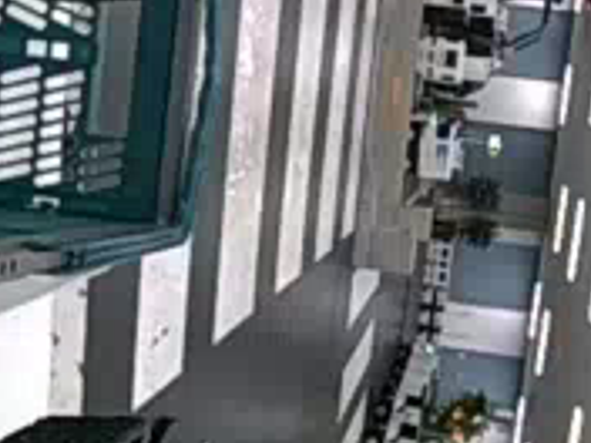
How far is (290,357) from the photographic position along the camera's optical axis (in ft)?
16.00

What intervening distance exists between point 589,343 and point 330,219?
4.61 m

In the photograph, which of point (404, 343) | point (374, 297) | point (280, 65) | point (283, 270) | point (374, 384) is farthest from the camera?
point (404, 343)

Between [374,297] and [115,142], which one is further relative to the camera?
[374,297]

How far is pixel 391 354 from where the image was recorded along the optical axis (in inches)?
471.73

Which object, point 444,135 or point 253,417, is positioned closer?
point 253,417

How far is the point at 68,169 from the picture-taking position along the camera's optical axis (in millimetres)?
436

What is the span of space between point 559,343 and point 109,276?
9.33 m

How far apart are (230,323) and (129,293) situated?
3.613ft

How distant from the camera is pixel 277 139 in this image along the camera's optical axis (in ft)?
12.54

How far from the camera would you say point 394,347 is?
12.30m

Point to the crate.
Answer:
[199,62]

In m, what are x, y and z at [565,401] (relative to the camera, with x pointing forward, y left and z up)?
(9.289, -3.597, -2.410)

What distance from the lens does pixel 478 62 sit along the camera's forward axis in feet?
31.51

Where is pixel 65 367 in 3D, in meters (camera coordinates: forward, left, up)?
(2.163, 0.622, -0.405)

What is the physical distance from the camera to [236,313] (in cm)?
361.3

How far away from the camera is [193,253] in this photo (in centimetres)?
294.1

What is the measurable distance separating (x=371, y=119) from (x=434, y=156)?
2.80m
